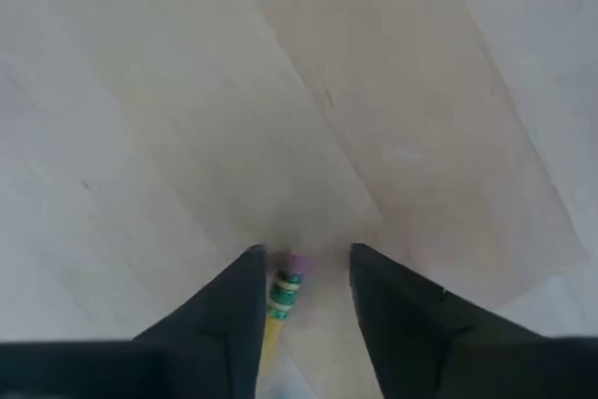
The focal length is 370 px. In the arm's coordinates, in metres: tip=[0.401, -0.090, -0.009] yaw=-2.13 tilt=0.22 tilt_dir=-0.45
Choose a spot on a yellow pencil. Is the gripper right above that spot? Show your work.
Yellow pencil: pixel (283, 297)
Spot straight below the gripper: (310, 263)
Offset right in the image ≈ -0.008 m
Offset up in the image ≈ -0.006 m
Image right, in the arm's axes = (cos(yaw), sin(yaw)) = (cos(-2.13), sin(-2.13)) = (-0.531, -0.848)
Image up, in the arm's axes = (-sin(yaw), cos(yaw)) = (0.848, -0.531)
Move = offset right × image right + offset up × image up = -0.008 × (-0.531, -0.848) + (-0.006) × (0.848, -0.531) = (-0.001, 0.010) m
Goal = tip + move = (0.401, -0.090) + (-0.001, 0.010) = (0.400, -0.080) m
Length of the move = √((-0.001)² + 0.010²) = 0.010 m
Lined up (within 0.02 m)? 0.010 < 0.02, so yes
